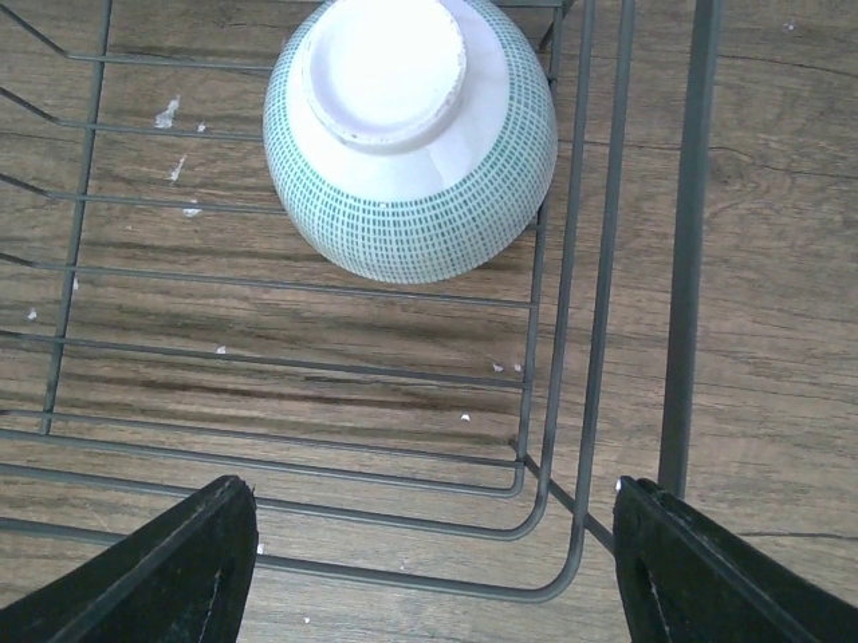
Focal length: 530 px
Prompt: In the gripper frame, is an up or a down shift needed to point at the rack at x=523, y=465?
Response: down

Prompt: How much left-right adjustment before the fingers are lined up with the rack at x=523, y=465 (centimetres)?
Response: right by 3.7 centimetres

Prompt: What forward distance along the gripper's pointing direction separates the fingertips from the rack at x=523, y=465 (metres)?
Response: about 0.100 metres

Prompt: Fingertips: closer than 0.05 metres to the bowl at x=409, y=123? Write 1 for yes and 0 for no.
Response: 0

